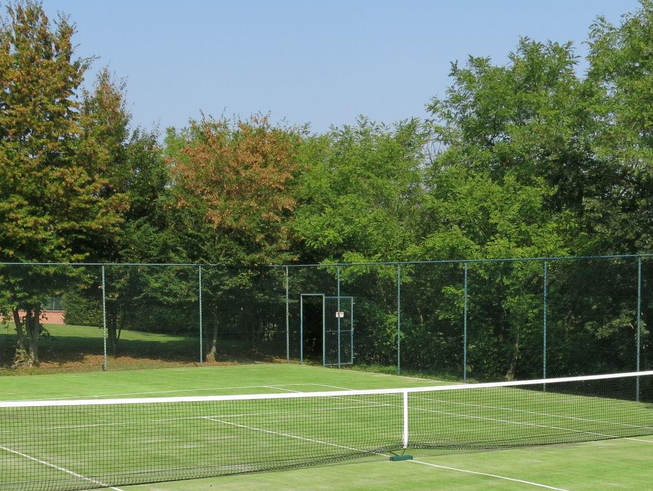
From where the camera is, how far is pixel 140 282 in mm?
34238

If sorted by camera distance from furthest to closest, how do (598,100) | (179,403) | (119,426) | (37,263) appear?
(37,263) > (598,100) > (179,403) > (119,426)

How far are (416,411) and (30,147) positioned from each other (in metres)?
19.2

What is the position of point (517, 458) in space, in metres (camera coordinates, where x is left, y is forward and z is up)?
(-2.73, 14.78, -3.04)

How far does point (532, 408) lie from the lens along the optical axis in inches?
841

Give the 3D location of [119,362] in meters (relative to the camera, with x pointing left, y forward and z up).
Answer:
(6.58, 33.86, -3.74)

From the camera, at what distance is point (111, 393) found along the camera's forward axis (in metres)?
25.0

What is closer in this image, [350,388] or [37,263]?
[350,388]

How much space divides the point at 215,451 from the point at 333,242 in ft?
66.3

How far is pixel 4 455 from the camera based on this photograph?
50.3 feet

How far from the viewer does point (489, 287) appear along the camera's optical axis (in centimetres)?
2818

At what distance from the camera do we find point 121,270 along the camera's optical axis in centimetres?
3390

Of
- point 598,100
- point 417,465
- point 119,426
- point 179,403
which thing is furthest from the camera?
point 598,100

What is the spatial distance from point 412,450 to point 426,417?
4316mm

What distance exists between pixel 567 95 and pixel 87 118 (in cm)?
1574

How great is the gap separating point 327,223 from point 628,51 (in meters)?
12.9

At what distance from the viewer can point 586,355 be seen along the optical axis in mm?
25095

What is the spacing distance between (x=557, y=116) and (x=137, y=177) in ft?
50.9

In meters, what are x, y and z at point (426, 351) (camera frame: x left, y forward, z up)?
(-2.84, 29.80, -3.02)

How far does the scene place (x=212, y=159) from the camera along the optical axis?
1401 inches

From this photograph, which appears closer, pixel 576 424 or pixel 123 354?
pixel 576 424

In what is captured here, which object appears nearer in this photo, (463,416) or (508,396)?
(463,416)

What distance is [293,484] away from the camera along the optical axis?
12860 mm
